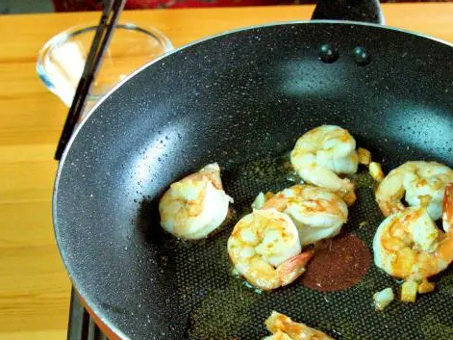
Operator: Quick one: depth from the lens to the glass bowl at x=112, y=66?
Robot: That's 26.4 inches.
